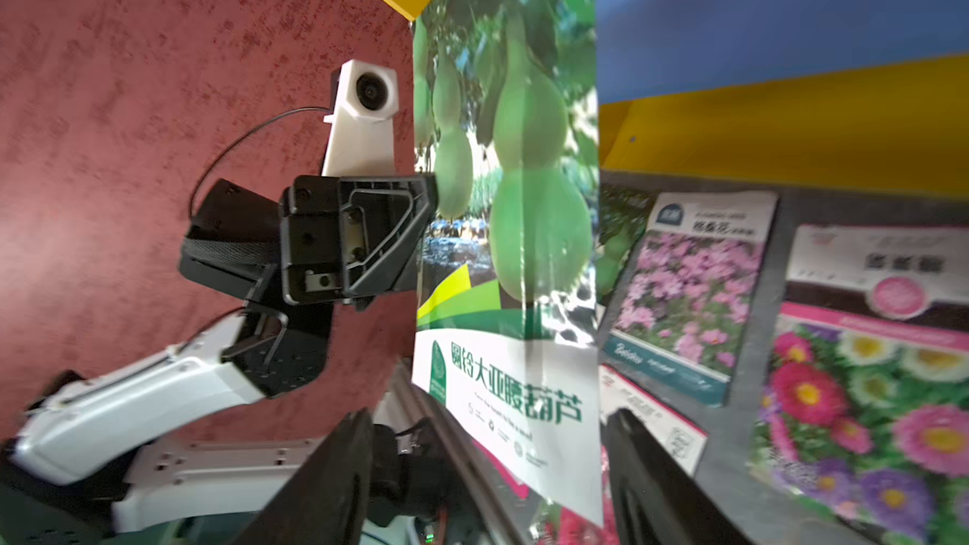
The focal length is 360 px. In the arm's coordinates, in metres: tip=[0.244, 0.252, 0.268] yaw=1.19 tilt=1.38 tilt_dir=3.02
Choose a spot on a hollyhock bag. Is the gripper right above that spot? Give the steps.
Hollyhock bag: pixel (879, 436)
Where the gripper would land: (539, 448)
Gap right in the picture ≈ 0.040 m
Gap up in the picture ≈ 0.038 m
Picture right, in the arm's axes = (cos(yaw), sin(yaw)) = (cos(1.19), sin(1.19)) = (0.372, 0.928)
Picture up, in the arm's axes = (-sin(yaw), cos(yaw)) = (-0.928, 0.372)
Move = gap right × picture right + gap up × picture up = 0.040 × (0.372, 0.928) + 0.038 × (-0.928, 0.372) = (-0.020, 0.051) m
Goal = tip + move = (0.244, 0.252) + (-0.020, 0.051) = (0.224, 0.303) m
Length of the move = √((-0.020)² + 0.051²) = 0.055 m
Lined up (within 0.02 m)? 0.055 ≥ 0.02, so no
